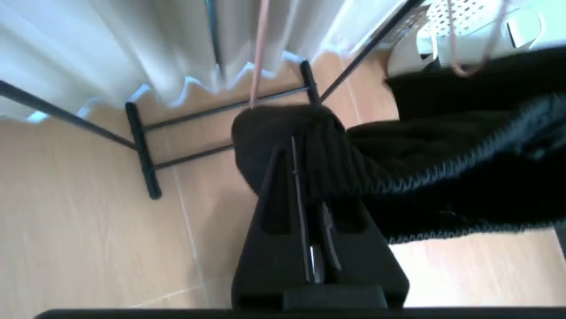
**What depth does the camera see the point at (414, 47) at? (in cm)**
Roughly 107.2 centimeters from the viewpoint.

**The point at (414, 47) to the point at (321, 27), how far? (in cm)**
Around 36.7 centimeters.

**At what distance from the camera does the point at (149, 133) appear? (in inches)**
Looks like 46.7 inches.

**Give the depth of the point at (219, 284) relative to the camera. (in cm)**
Close to 112.9 centimeters.

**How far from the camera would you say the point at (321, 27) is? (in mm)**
Approximately 1001 millimeters.

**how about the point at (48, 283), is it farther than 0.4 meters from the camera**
Yes

